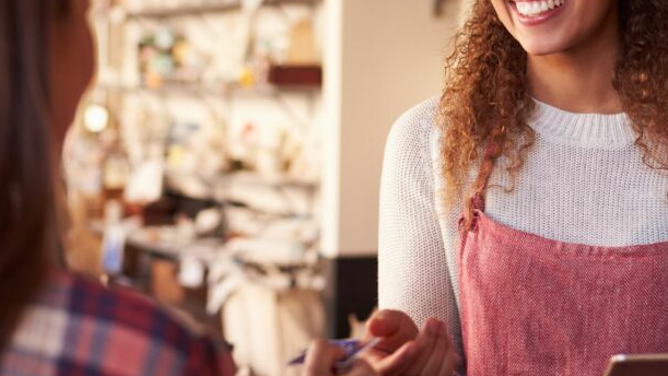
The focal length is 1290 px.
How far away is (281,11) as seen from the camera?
22.1ft

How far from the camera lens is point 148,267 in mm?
7382

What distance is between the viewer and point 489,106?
78.1 inches

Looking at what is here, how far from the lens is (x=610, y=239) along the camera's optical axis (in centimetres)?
186

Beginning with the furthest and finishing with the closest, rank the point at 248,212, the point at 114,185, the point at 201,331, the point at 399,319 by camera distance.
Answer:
the point at 114,185 → the point at 248,212 → the point at 399,319 → the point at 201,331

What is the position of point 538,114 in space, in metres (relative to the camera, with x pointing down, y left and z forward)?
(-0.11, -0.31, 1.96)

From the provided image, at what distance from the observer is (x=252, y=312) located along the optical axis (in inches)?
221

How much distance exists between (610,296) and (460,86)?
0.43 meters

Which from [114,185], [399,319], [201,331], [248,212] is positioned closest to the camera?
[201,331]

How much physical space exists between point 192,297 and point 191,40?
2125mm

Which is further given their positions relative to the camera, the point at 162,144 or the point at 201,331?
the point at 162,144

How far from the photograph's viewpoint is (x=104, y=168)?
26.8 feet

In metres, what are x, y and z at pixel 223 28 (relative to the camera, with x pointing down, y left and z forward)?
(-0.94, 0.65, 7.65)

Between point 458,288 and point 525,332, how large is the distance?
145 mm

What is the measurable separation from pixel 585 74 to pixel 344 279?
3.57 metres

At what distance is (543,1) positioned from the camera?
6.14 ft

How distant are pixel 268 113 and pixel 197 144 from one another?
0.63 m

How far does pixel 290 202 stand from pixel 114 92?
3030mm

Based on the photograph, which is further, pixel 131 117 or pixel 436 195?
pixel 131 117

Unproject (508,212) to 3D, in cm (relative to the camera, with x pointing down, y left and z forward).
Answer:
(4, -26, 191)

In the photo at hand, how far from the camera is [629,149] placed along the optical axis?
1906 millimetres

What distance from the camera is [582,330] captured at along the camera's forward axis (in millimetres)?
1823

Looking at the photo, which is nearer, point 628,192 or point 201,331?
point 201,331
